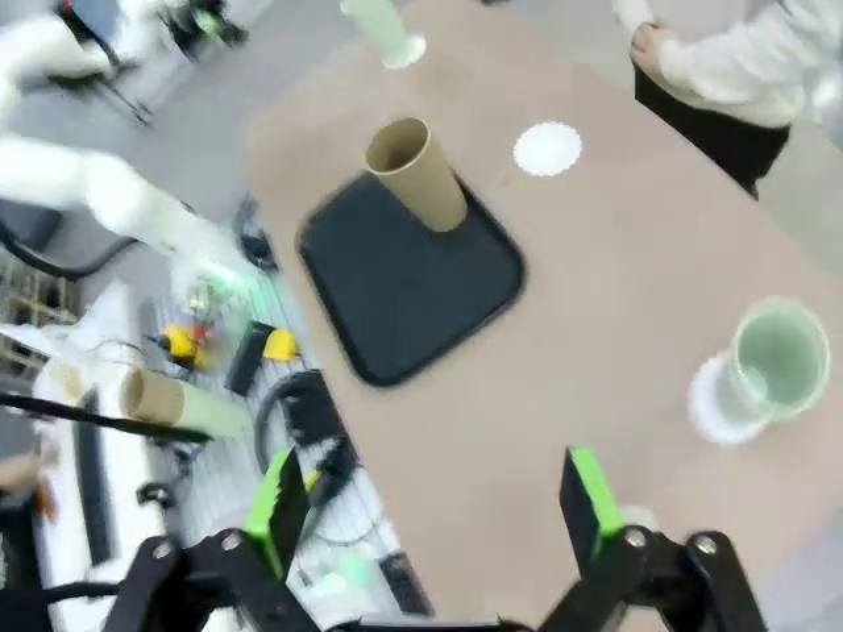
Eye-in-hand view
How wide is the tan cup at (x=415, y=170) from the gripper's point of view?
[1] 7.6 centimetres [2] 4.2 centimetres [3] 2.3 centimetres
-> 1
How far off is the tray at (x=410, y=275) from whoever took this picture?
[1] 138.2 centimetres [2] 64.6 centimetres
-> 2
Which has the larger distance to the camera, the mint cup at (x=780, y=360) or the bare coaster at (x=547, y=146)?
[1] the mint cup [2] the bare coaster
-> 2
